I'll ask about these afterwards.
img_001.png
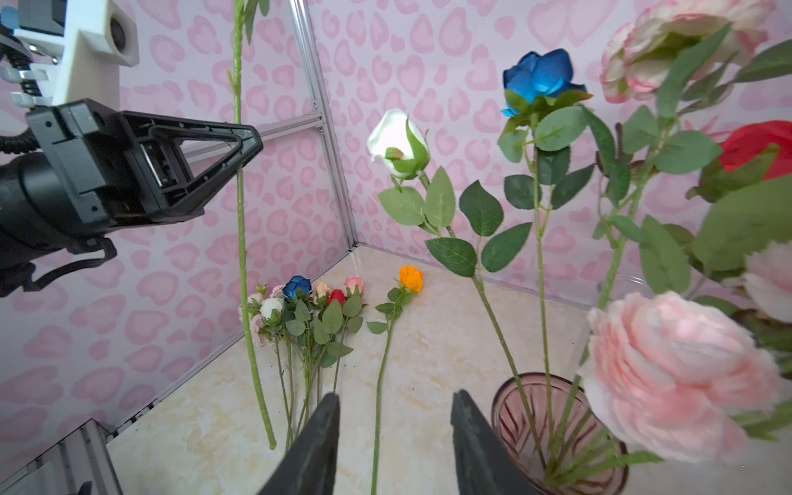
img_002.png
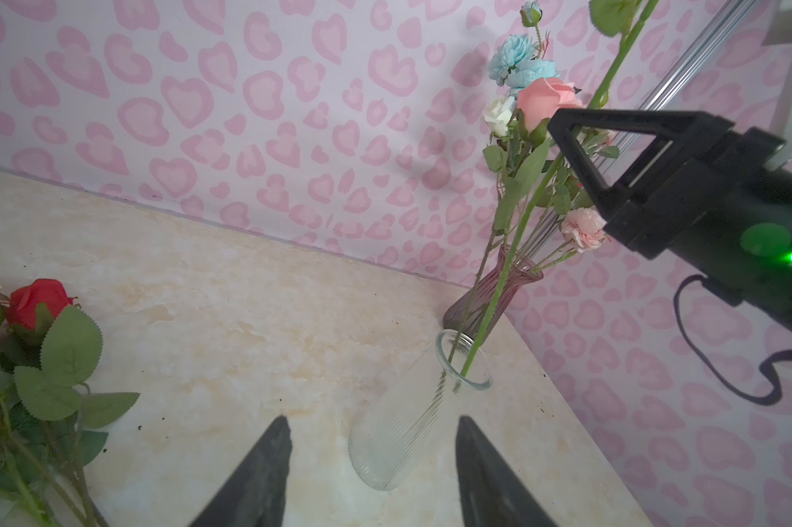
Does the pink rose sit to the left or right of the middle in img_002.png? Right.
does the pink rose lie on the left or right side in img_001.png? Right.
